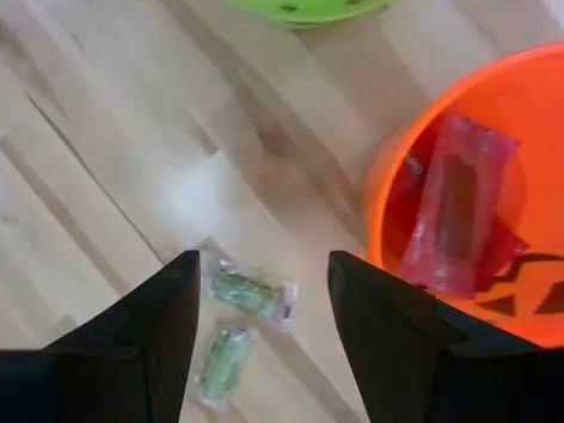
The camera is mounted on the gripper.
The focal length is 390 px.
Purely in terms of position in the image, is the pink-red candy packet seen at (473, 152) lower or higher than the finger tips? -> In the image, the pink-red candy packet seen at (473, 152) appears higher than the finger tips.
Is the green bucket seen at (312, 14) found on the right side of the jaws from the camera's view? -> Yes.
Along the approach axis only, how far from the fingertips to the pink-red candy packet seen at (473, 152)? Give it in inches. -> Still 5.7 in.
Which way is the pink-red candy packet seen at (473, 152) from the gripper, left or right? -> Right for the pink-red candy packet seen at (473, 152).
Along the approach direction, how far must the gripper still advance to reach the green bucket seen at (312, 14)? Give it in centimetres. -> The green bucket seen at (312, 14) is 11.0 cm ahead.
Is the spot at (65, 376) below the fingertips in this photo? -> Yes.
